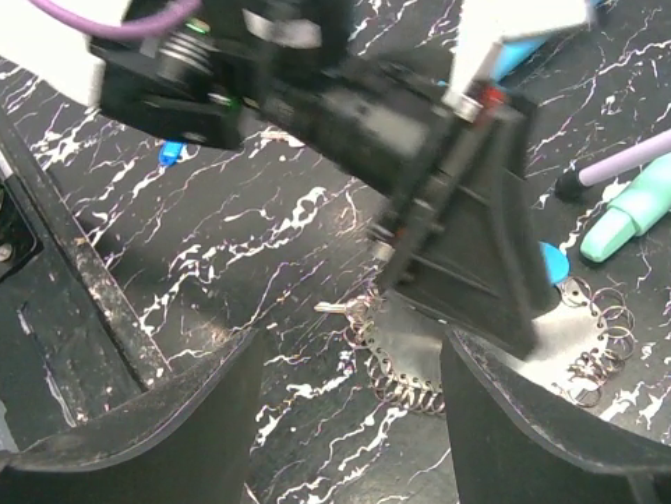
I'd like the distance from the camera to the spot at (156,319). Give it in centimeters. Tell me briefly.
Somewhere near 49.3 centimetres.
Which is nearest the camera out of the spot at (437,457) and the spot at (587,140)? Tell me briefly.
The spot at (437,457) sits closer.
please estimate depth for the spot at (101,395)
Give it in centimeters. Tell me briefly.
Approximately 48.1 centimetres.
Estimate how far the spot at (101,395) lies from the spot at (587,140) in the physical scene. Give it in centimeters. Tell me briefly.
About 46.4 centimetres apart.
Depth reading at the spot at (406,342)? Give it in centimeters. Tell me briefly.
Roughly 40.9 centimetres.
